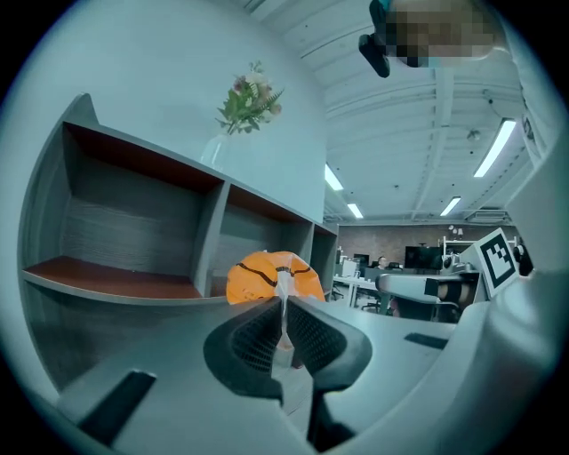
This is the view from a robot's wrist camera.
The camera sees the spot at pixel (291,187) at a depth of 58 cm.
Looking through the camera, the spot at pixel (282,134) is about 53 cm away.
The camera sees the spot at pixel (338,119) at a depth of 148 cm.
